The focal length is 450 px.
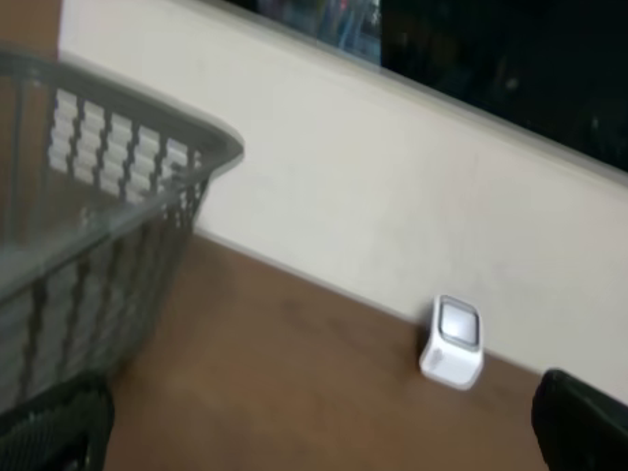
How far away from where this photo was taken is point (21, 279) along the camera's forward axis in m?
0.221

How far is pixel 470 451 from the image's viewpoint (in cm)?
58.8

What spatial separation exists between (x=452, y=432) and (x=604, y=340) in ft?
1.284

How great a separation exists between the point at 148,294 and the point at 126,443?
15.0 centimetres

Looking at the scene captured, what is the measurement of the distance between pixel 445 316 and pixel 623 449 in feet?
2.247

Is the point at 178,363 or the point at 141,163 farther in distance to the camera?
the point at 178,363

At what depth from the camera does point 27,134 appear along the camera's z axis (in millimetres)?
505

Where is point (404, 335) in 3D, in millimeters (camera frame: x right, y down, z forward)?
(158, 173, 769)

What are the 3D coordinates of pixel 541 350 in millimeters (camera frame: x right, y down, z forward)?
(425, 214, 819)

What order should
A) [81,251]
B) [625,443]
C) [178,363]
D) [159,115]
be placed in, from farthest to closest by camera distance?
[178,363] > [159,115] > [81,251] > [625,443]

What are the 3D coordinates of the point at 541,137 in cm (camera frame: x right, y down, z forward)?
(36.8, -15.9, 70.9)

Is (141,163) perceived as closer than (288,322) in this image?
Yes

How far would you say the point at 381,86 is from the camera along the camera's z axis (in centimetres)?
67.5

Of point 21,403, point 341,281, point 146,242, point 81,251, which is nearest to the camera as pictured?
point 81,251

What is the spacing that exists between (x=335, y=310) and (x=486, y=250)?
10.93 inches

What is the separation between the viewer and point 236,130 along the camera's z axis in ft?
2.415

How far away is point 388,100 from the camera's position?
0.679m

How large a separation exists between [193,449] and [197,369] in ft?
0.361

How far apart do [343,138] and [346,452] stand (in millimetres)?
454

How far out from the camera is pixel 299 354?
636mm

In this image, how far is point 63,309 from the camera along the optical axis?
28.3cm

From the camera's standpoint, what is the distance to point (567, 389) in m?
0.082

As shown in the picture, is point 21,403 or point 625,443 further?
point 21,403
